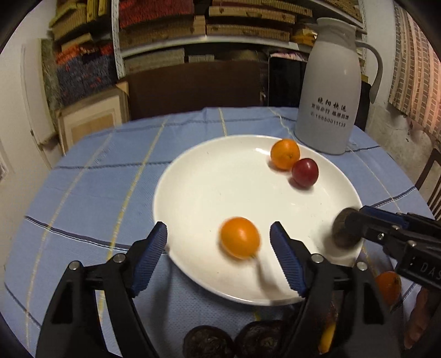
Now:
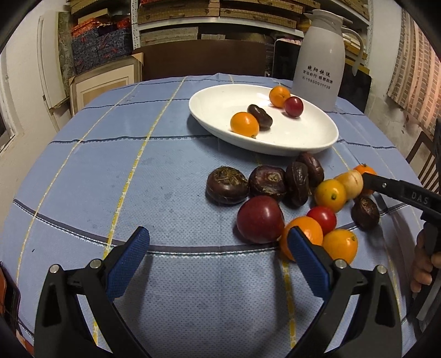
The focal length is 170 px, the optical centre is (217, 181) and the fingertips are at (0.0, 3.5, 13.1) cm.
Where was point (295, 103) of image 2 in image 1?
[307, 169]
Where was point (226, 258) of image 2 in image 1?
out of view
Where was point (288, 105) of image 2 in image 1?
[298, 171]
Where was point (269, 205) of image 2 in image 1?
out of view
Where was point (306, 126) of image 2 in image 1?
[322, 200]
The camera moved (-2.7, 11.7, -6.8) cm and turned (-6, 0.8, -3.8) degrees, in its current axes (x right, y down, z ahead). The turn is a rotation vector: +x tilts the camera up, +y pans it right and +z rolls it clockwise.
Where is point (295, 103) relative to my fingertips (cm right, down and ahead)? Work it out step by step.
Same point in image 1: (307, 169)
Lens distortion: too large to triangulate
Depth: about 26.7 cm
Right of the camera: about 14.3 cm
Down from the camera: about -14.4 cm
Offset = (right, down, depth) - fingertips = (14.3, -14.4, 26.7) - (0.0, 3.5, 13.1) = (14.3, -17.9, 13.6) cm
Between the fingers? no
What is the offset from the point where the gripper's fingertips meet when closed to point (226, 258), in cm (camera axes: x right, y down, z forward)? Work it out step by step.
Same point in image 1: out of view, so can't triangulate
Depth: about 12.7 cm
Right of the camera: about 0.7 cm
Down from the camera: about 6.3 cm
Offset = (right, down, depth) - fingertips = (0.7, 6.3, 12.7) - (0.0, 3.5, 13.1) = (0.7, 2.8, -0.4) cm
Between the fingers? no
